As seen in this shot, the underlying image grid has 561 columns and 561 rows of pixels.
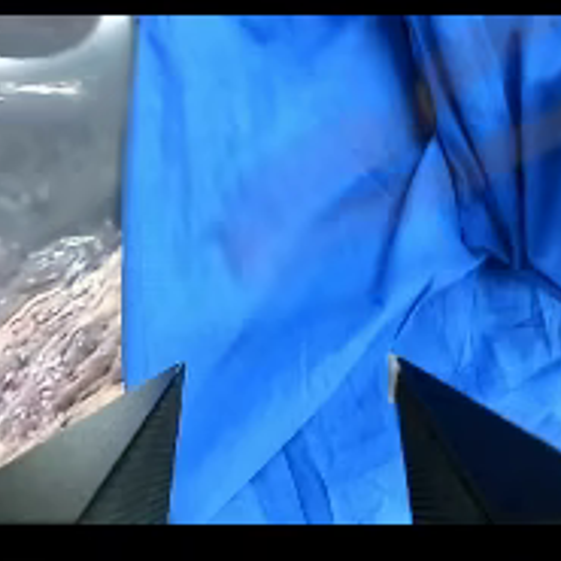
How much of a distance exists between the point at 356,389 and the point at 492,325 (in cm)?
9.3

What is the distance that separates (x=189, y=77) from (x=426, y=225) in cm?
15.2

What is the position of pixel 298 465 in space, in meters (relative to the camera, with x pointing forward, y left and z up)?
(0.389, -0.010, -0.099)

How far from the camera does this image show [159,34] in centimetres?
36.7

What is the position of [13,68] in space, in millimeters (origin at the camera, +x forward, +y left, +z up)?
(362, 133, 106)

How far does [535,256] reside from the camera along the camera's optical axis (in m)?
0.392

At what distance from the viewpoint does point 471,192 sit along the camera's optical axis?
15.80 inches

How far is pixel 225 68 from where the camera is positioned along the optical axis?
0.382 m

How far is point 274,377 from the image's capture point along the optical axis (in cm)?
37.1

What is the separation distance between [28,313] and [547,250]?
26.7cm

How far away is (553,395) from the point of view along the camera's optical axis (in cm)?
42.7

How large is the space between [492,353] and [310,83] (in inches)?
7.39

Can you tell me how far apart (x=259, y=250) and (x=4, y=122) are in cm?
14.3

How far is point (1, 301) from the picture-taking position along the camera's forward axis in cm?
35.5

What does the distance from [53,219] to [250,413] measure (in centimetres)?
13.8

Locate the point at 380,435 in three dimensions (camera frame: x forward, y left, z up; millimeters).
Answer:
(404, -55, -86)

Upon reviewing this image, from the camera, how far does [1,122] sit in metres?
0.360

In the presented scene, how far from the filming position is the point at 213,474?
339mm
